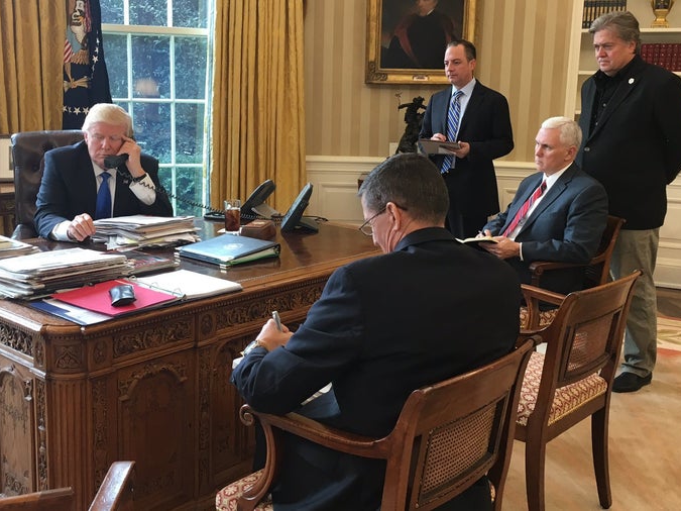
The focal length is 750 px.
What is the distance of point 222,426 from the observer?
2247 mm

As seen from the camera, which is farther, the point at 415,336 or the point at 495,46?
the point at 495,46

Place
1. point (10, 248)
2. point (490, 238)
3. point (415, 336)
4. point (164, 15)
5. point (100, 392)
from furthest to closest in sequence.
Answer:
point (164, 15) → point (490, 238) → point (10, 248) → point (100, 392) → point (415, 336)

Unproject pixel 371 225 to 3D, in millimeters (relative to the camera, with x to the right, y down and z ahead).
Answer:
(70, -67, 1689)

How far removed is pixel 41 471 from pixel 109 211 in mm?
1288

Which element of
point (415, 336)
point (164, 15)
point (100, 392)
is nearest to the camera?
point (415, 336)

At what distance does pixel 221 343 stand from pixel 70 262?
47cm

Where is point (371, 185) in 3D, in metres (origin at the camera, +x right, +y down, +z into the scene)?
(0.07, -0.15, 1.65)

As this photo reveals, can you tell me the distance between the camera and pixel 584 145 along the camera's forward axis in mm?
3521

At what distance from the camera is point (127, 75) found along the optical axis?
197 inches

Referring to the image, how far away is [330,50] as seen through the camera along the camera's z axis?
5.43m

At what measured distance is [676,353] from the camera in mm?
4034

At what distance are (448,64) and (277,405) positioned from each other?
2.95 meters

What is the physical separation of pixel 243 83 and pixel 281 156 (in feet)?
1.85

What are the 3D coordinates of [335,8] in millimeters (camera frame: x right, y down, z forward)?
(-36, -1768, 5383)

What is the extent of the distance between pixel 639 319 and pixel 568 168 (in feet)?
2.85

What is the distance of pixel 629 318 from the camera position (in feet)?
11.6

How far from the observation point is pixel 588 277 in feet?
11.0

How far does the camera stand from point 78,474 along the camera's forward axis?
1.86 meters

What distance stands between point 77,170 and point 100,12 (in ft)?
6.75

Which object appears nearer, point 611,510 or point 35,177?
point 611,510

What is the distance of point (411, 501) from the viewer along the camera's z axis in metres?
1.44
